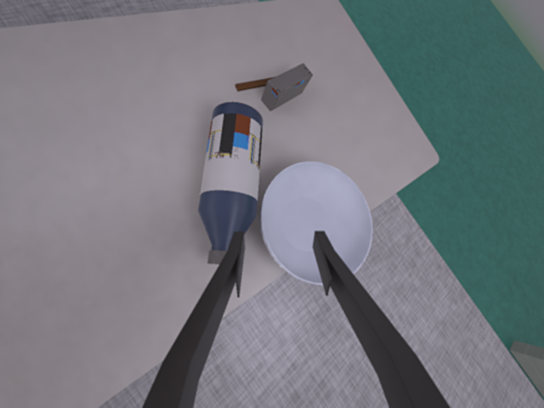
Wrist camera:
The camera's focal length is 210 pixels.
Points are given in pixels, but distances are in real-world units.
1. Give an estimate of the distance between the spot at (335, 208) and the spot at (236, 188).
6 inches.
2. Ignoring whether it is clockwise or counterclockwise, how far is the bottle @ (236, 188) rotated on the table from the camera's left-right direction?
87 deg.
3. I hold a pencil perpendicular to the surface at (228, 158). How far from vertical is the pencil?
16 deg.
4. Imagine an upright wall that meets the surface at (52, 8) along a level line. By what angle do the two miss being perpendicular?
0 deg.
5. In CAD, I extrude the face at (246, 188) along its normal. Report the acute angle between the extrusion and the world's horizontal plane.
65 deg.
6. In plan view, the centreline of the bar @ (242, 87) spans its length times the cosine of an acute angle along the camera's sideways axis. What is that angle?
27 deg.
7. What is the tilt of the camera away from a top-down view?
23 deg.
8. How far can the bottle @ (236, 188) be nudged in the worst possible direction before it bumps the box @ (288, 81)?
2 inches.
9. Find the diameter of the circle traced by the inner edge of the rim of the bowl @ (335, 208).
6 inches.
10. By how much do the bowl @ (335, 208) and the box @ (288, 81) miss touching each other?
4 inches.
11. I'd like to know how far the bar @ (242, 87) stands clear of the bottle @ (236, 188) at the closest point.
3 inches.
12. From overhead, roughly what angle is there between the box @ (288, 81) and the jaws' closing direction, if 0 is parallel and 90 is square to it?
41 deg.
